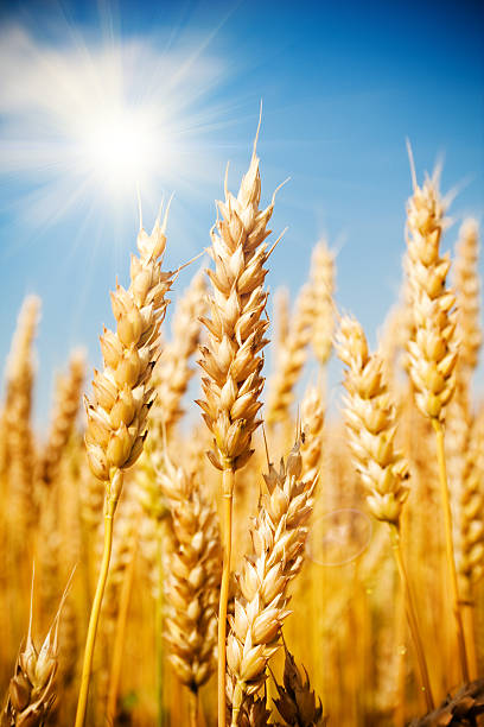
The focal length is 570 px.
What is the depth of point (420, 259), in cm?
21.2
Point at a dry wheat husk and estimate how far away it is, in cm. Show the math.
Location: (235, 322)
Edge pixels: (228, 469), (254, 144)
Size in pixels = sqrt((254 - 228)**2 + (469 - 144)**2) = 326 px
True size ~ 8.5 cm
Depth = focal length * true size / size in pixels = 570 * 8.5 / 326 = 14.9 cm
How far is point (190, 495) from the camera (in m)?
0.201
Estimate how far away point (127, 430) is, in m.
0.146
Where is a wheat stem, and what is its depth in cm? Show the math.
Location: (451, 544)
Edge pixels: (437, 418), (465, 680)
Size in pixels = sqrt((465 - 437)**2 + (680 - 418)**2) = 263 px
True size ~ 8.6 cm
Depth = focal length * true size / size in pixels = 570 * 8.6 / 263 = 18.6 cm
